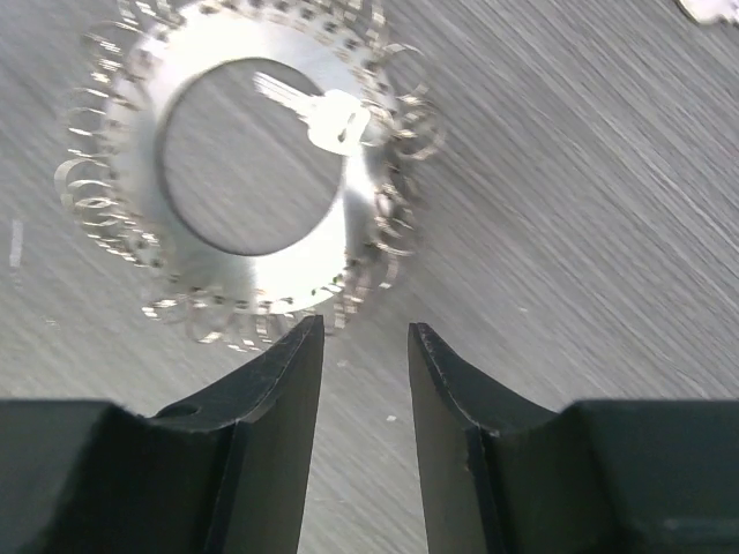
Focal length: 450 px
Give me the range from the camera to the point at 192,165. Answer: The estimated depth of the point at 192,165 from the camera is 204 millimetres.
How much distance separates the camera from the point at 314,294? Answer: From the viewpoint of this photo, the point at 314,294 is 206 millimetres away.
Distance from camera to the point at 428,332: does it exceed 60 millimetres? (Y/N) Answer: Y
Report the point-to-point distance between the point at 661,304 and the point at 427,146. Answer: A straight line from the point at 661,304 to the point at 427,146 would be 121 millimetres long.
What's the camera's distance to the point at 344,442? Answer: The camera depth at the point at 344,442 is 215 millimetres.
